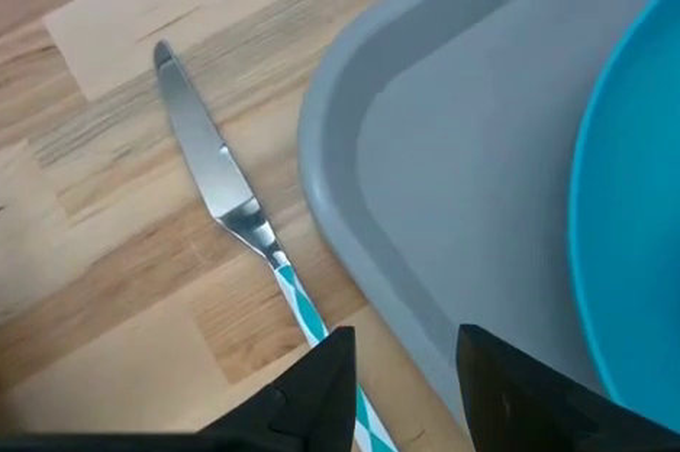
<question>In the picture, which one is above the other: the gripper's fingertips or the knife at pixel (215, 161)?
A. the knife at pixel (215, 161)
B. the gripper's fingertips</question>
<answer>A</answer>
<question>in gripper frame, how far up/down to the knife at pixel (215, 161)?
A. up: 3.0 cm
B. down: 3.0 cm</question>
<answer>A</answer>
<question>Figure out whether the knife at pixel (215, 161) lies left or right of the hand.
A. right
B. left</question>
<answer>B</answer>
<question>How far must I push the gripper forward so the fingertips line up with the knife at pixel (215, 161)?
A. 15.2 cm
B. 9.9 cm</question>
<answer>B</answer>
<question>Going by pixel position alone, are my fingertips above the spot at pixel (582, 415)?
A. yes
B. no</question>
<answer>A</answer>
